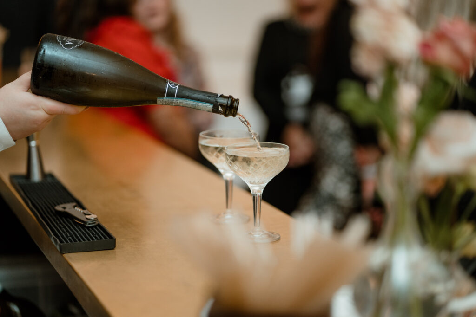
**Tell me the actual length of the champagne bottle at (111, 79). Round it.**
about 1 ft

**Could you tell me whether the coupe glass at (257, 175) would fit into a gap 0.64 ft wide? True or false?**
true

**Estimate depth: the bottle opener at (78, 214). Round it.**
about 4 ft

**Verify: width of the champagne bottle at (111, 79) > 0.4 ft? True or false?**
false

